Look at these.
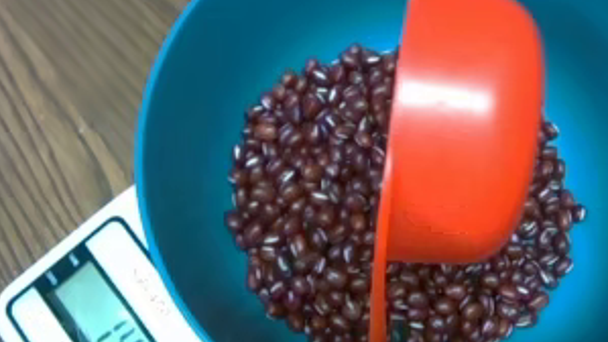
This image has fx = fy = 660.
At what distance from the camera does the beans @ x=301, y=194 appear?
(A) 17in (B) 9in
B
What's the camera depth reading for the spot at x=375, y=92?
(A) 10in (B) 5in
A
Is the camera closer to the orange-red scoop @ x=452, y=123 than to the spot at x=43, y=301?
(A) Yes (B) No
A
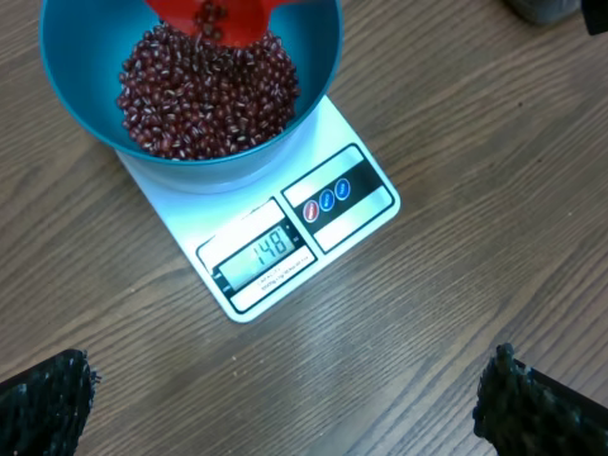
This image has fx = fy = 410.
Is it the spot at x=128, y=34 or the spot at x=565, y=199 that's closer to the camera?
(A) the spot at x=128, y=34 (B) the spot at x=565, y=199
A
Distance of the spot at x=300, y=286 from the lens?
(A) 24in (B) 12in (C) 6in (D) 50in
B
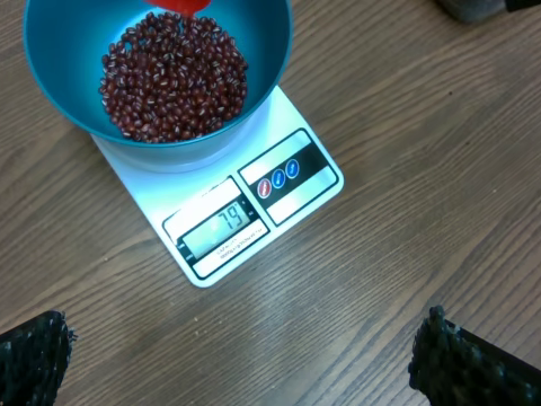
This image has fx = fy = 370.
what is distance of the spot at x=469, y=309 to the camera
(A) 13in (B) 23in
A
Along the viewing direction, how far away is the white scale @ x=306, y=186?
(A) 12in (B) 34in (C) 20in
A
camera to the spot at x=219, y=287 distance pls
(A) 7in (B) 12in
B
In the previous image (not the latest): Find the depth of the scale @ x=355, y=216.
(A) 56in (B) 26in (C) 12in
C
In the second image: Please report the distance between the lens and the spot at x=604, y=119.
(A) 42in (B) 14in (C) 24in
B
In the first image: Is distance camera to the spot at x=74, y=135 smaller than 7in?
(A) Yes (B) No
B
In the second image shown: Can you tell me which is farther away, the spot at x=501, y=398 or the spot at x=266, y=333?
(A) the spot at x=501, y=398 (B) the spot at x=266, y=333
B
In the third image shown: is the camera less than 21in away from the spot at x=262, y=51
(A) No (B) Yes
B
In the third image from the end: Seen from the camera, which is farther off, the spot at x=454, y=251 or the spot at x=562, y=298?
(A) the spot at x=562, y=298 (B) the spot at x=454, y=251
A
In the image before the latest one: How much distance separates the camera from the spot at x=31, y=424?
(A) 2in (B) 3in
B
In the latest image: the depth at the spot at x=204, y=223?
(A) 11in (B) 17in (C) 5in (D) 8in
A
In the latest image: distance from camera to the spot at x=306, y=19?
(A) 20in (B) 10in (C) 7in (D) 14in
D
